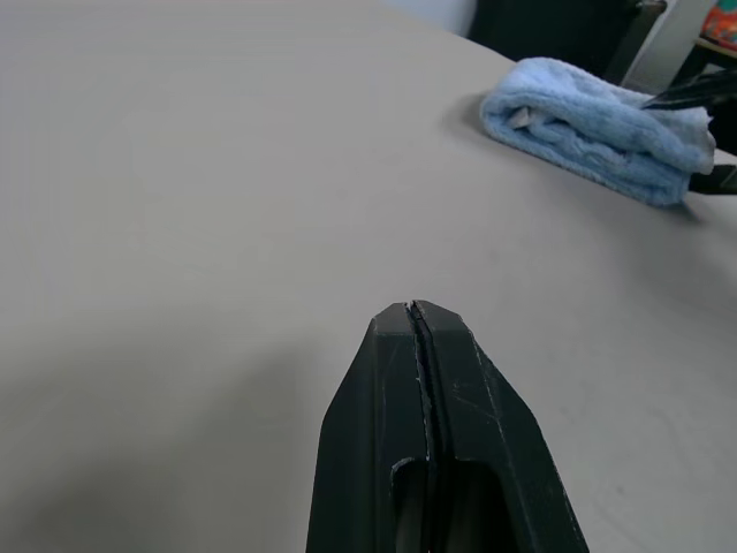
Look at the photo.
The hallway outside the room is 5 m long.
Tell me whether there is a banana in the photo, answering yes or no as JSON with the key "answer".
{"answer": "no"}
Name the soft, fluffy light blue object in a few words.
A folded towel
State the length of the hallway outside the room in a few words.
5 m
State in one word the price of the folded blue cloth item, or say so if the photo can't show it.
Unknown
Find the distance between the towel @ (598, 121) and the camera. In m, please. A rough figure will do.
0.33
